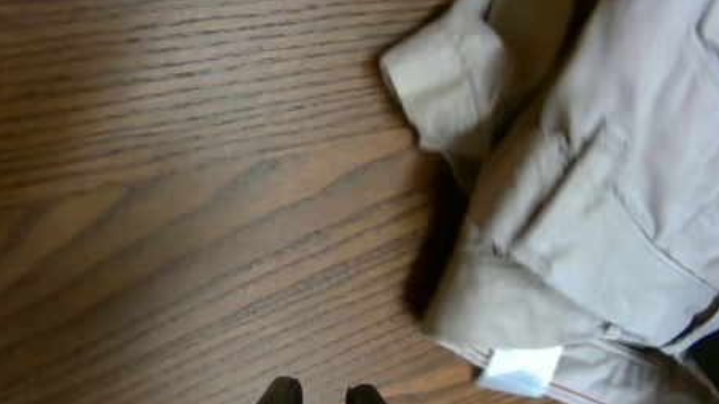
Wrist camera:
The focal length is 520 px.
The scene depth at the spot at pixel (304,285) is 219 mm.
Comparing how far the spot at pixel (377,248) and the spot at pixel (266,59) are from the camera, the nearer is the spot at pixel (266,59).
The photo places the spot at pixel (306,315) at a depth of 223 mm.
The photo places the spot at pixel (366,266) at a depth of 229 mm.
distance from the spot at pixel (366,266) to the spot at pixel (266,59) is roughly 97 mm
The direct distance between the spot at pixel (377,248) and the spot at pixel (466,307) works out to 46 mm.
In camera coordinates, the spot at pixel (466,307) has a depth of 225 mm.
